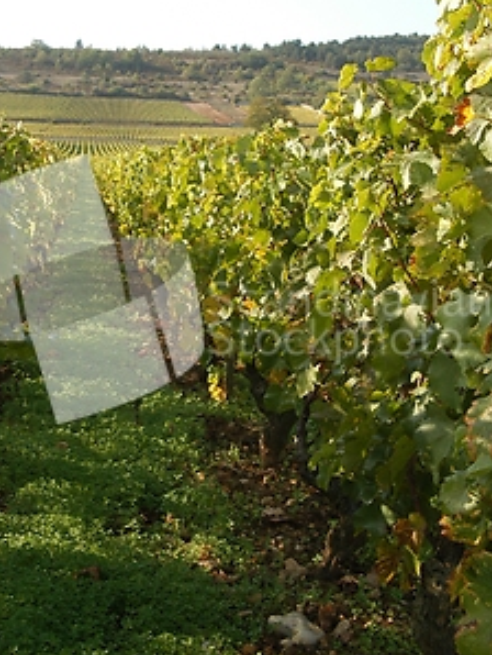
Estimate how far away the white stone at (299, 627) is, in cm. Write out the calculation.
Edge pixels: (274, 615), (312, 646)
Actual size: about 22.9 cm
Apparent size = sqrt((312 - 274)^2 + (646 - 615)^2) = 49 px
Focal length: about 900 px
Depth = focal length * actual size / apparent size = 900 * 22.9 / 49 = 420.6 cm
